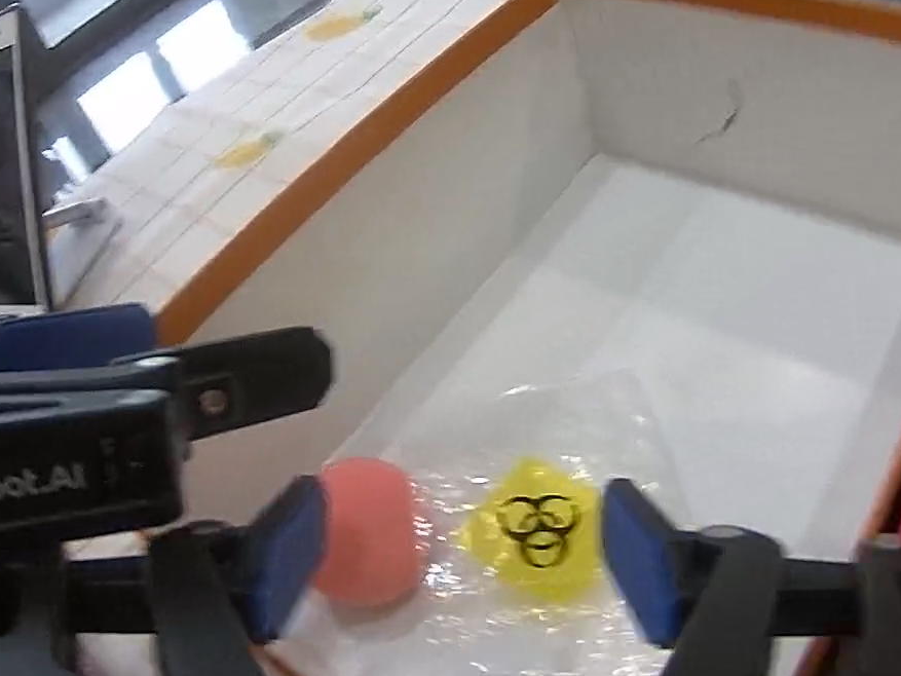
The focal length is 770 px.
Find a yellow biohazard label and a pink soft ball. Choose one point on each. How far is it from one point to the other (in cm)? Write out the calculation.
Yellow biohazard label: pixel (537, 533), depth: about 25.8 cm
Pink soft ball: pixel (377, 552), depth: about 25.0 cm
Difference in the image plane: about 5.5 cm
Depth difference = 25.8 - 25.0 = 0.8 cm
Total distance = sqrt(difference in the image plane^2 + depth difference^2) = sqrt(5.5^2 + 0.8^2) = 5.6 cm
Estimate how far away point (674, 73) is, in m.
0.34
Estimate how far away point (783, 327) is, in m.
0.30
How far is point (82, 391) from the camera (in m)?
0.12
